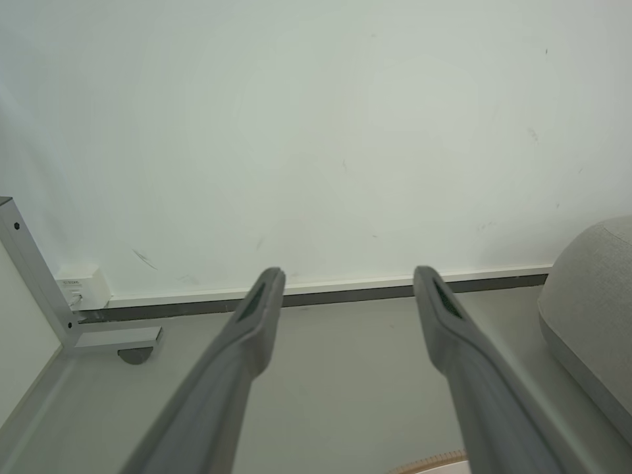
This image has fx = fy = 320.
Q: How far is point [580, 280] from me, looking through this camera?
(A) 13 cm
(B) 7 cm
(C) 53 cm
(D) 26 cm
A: C
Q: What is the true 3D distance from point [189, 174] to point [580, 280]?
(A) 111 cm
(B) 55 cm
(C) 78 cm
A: C
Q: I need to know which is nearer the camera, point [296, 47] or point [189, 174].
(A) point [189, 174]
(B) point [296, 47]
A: B
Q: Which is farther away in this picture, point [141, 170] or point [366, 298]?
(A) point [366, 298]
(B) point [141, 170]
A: A
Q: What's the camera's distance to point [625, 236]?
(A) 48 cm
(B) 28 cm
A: A
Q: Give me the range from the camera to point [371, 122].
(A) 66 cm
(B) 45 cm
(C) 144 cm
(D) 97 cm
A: A
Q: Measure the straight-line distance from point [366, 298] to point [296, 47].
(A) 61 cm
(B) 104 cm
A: A
